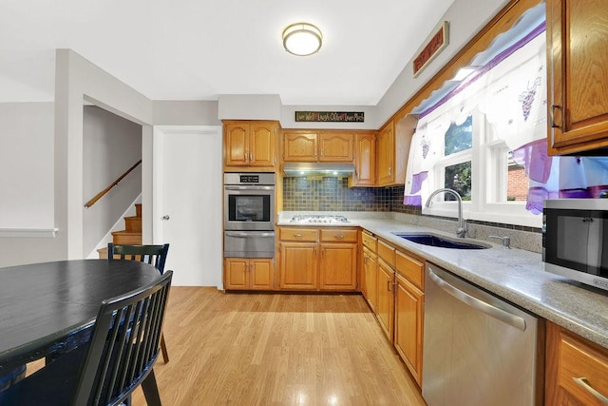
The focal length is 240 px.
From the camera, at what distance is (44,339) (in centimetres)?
70

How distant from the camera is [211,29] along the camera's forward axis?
190 cm

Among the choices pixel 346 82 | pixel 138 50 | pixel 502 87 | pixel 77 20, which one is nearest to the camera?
pixel 502 87

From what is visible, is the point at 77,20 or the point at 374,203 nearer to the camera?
the point at 77,20

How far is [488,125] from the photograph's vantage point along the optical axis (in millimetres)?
1849

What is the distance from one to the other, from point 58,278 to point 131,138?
3704 millimetres

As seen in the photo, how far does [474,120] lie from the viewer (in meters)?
1.96

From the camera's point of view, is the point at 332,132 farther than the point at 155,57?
Yes

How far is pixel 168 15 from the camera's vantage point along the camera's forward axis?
1764 mm

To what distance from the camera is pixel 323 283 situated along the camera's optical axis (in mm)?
3096

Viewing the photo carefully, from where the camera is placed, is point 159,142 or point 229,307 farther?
point 159,142

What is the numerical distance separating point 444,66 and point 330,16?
0.89 m

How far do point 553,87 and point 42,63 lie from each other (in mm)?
4059

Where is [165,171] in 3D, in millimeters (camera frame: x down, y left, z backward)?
(-435, 1919, -3393)

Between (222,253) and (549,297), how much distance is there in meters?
3.07

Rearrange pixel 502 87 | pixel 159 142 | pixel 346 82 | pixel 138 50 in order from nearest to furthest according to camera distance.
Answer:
pixel 502 87
pixel 138 50
pixel 346 82
pixel 159 142

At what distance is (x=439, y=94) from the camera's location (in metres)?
2.08

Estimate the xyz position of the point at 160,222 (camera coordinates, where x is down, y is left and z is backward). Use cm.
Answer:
(26, 196, -333)

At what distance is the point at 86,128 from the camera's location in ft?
12.1

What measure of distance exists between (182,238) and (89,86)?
1.97 meters

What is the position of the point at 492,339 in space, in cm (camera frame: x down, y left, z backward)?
(51, -70, -91)

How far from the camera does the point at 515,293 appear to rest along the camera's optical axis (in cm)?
79

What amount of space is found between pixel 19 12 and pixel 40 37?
296 millimetres
